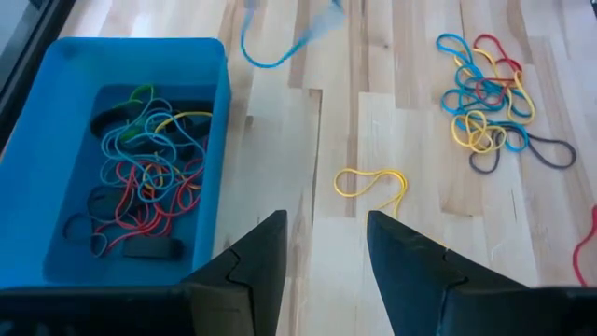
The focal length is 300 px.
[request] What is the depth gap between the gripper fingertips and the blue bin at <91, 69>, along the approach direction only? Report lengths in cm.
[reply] 27.2 cm
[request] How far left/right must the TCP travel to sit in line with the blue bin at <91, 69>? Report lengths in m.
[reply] Left: 0.256 m
